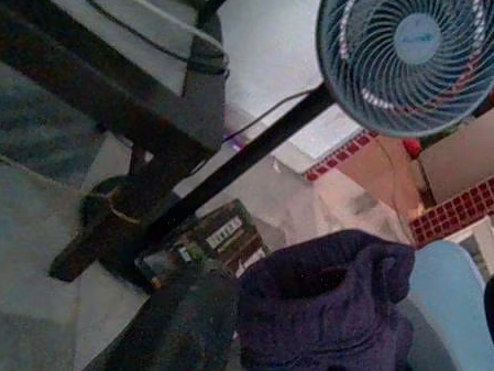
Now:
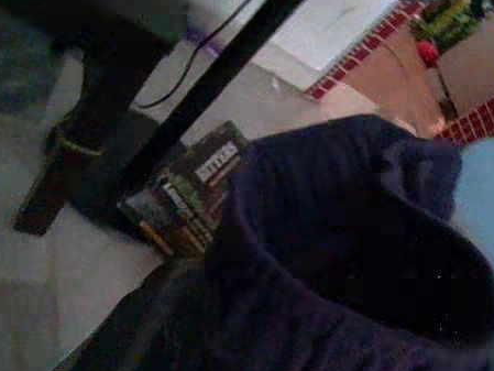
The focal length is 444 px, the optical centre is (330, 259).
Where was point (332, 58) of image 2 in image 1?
[327, 149]
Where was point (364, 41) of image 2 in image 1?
[355, 138]
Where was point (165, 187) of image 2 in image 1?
[180, 250]
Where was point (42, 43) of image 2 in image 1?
[89, 124]
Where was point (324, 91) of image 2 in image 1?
[317, 175]
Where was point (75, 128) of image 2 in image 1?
[124, 201]
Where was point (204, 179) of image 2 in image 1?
[213, 246]
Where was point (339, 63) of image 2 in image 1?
[333, 153]
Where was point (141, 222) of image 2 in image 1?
[153, 278]
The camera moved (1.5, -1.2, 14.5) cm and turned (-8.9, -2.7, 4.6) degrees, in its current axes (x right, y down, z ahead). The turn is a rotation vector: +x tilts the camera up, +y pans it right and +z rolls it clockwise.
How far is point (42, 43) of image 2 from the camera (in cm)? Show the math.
Match in image 1: (89, 124)
Lens distortion: small
Without the rotation = (89, 124) rotated by (8.9, 2.7, -4.6) degrees = (89, 69)
Disparity in x = 89 - 42 = 47 px
Pixels from centre = 89 - 330 = -241 px
Depth = (focal length × move right - pixels from centre × move ahead) / disparity = (444 × 1.5 - (-241) × 14.5) / 47 = (666 - (-3494.5)) / 47 = 4160.5 / 47 = 88.5 cm
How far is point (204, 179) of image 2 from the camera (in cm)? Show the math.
Match in image 1: (213, 246)
Lens distortion: small
Without the rotation = (213, 246) rotated by (8.9, 2.7, -4.6) degrees = (230, 185)
Disparity in x = 230 - 204 = 26 px
Pixels from centre = 230 - 330 = -100 px
Depth = (focal length × move right - pixels from centre × move ahead) / disparity = (444 × 1.5 - (-100) × 14.5) / 26 = (666 - (-1450)) / 26 = 2116 / 26 = 81.4 cm
